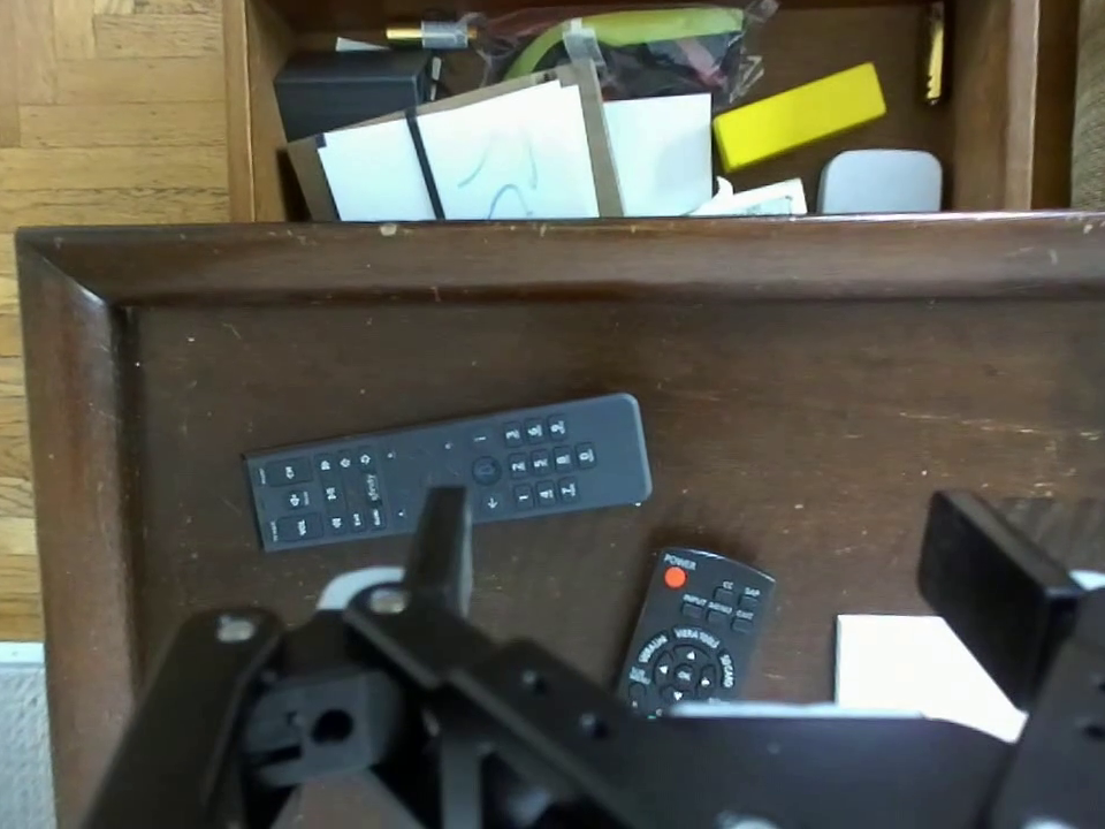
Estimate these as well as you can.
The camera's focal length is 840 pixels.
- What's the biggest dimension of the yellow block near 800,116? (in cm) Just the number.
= 8.4
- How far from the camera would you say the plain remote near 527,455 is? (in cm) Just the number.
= 34.8
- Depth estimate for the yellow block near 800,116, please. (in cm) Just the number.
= 43.0
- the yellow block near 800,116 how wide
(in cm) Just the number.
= 3.0
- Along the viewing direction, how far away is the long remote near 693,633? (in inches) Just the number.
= 13.7
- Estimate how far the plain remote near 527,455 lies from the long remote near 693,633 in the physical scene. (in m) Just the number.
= 0.101
